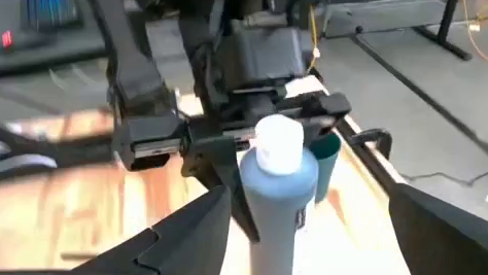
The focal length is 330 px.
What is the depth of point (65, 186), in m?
0.56
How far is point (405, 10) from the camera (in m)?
3.78
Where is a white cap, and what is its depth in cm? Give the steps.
Location: (279, 130)
Edges: (279, 114), (279, 174)
Apparent size = 174 - 114 = 60 px
True size ≈ 3.5 cm
Distance from the camera = focal length · true size / apparent size = 330 · 3.5 / 60 = 19.2 cm
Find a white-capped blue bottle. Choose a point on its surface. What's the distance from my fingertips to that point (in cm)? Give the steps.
Where the fingertips would meet: at (317, 195), depth ≈ 10.9 cm
White-capped blue bottle: at (279, 169), depth ≈ 19.3 cm
Ahead = object depth - fingertip depth = 19.3 - 10.9 = 8.4 cm
Right of the fingertips ≈ -1.3 cm
Down from the fingertips ≈ -0.1 cm
Straight-line distance = √(ahead² + right² + down²) = √(8.4² + (-1.3)² + (-0.1)²) = 8.5 cm
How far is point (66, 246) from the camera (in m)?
0.47
